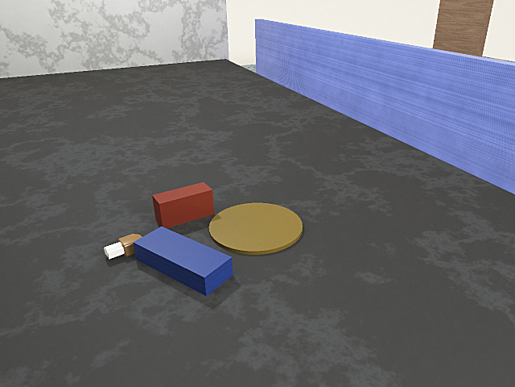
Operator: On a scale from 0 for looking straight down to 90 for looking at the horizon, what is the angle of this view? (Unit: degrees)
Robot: 63°
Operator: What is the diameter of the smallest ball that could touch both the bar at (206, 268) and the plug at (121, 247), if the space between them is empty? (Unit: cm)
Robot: 0.5 cm
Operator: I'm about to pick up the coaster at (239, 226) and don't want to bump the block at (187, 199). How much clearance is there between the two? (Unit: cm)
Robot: 0.7 cm
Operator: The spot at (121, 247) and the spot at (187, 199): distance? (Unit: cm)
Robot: 8.4 cm
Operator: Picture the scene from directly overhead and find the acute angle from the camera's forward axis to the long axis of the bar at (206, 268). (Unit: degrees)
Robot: 53°
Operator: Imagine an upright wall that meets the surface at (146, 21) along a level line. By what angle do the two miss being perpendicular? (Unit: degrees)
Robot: 90°
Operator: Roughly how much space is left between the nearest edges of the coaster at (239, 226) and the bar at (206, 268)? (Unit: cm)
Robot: 2.6 cm
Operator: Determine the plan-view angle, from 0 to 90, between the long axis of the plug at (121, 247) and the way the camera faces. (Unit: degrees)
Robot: 54°
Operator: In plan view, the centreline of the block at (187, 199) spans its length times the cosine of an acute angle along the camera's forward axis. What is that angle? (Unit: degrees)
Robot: 60°
